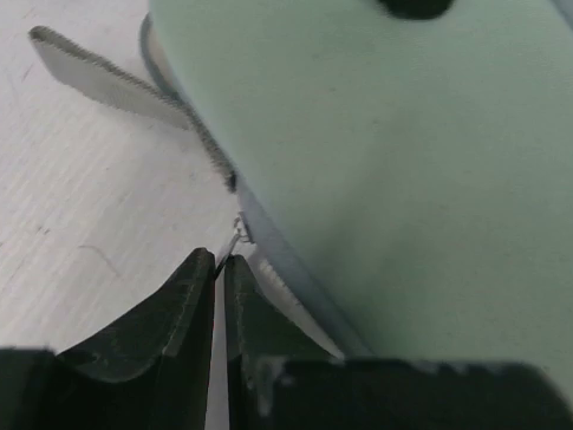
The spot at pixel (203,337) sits 9.6 centimeters from the camera.
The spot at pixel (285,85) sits 14.6 centimeters from the camera.
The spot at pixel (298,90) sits 14.5 centimeters from the camera.
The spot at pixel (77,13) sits 18.1 centimeters from the camera.
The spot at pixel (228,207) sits 16.6 centimeters from the camera.
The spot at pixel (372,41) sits 14.6 centimeters from the camera.
